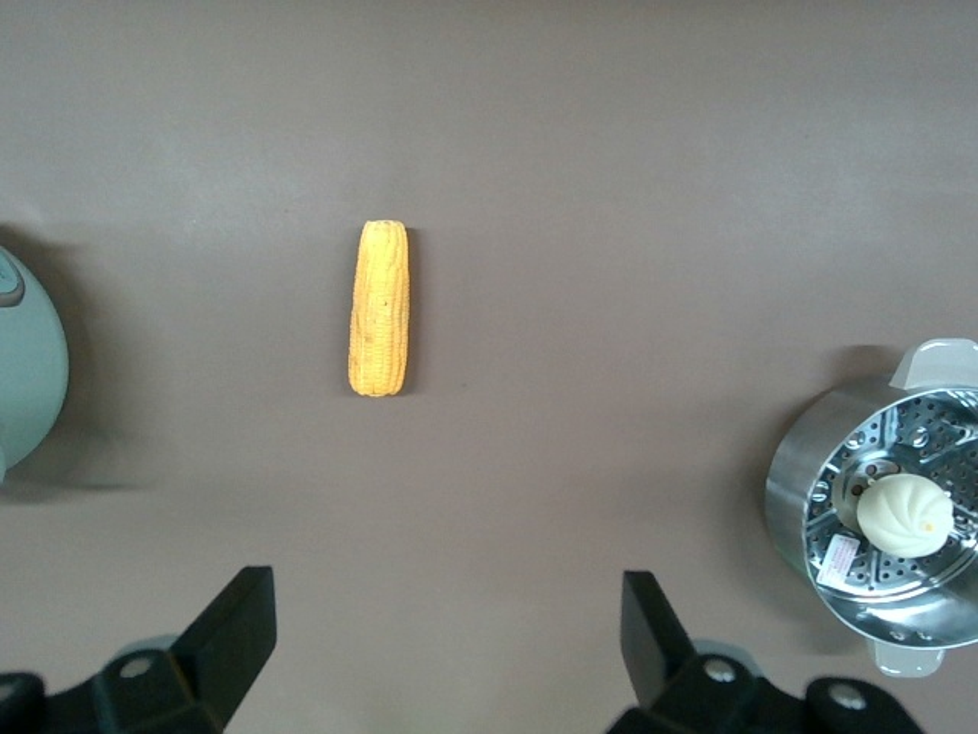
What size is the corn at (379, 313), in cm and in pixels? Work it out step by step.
Actual size ~ 15.1 cm
Edge pixels: (376, 395), (384, 221)
Size in pixels = sqrt((384 - 376)**2 + (395 - 221)**2) = 174 px
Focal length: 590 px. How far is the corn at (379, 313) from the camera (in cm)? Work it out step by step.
Distance from the camera = focal length * actual size / size in pixels = 590 * 15.1 / 174 = 51.2 cm
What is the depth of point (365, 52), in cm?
52.0
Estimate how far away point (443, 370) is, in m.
0.56
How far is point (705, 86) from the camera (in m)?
0.52
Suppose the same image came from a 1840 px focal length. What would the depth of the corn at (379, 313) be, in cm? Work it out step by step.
Distance from the camera = focal length * actual size / size in pixels = 1840 * 15.1 / 174 = 159.7 cm
